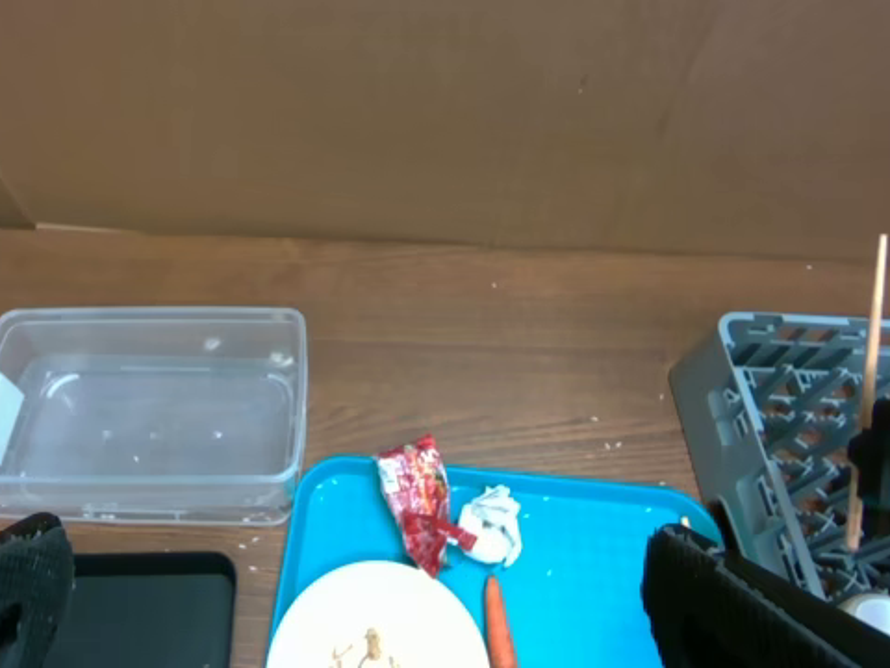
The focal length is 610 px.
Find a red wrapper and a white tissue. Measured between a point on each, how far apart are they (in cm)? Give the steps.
Red wrapper: pixel (414, 475), depth ~ 59.1 cm
White tissue: pixel (488, 520), depth ~ 55.7 cm
Difference in the image plane ~ 7.4 cm
Depth difference = 59.1 - 55.7 = 3.4 cm
Straight-line distance = sqrt(difference in the image plane**2 + depth difference**2) = sqrt(7.4**2 + 3.4**2) = 8.1 cm
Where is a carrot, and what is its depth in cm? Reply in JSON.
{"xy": [499, 633], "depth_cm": 52.1}
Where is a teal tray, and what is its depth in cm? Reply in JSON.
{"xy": [590, 520], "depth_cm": 59.2}
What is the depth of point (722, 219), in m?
0.753
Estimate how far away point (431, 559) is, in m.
0.546
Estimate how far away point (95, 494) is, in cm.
53.5
